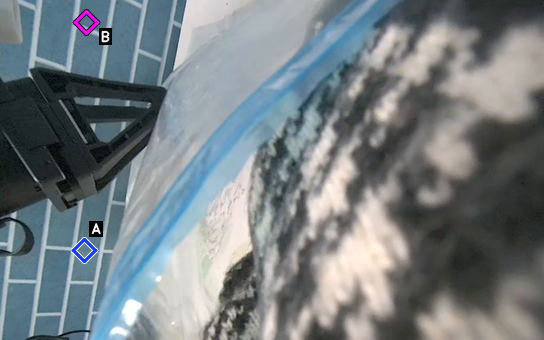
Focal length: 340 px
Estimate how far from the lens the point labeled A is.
The camera depth at the point labeled A is 66.2 cm.
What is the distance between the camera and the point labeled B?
The photo places the point labeled B at a depth of 60.6 cm.
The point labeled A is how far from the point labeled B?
The estimated distance from the point labeled A to the point labeled B is 34.2 cm.
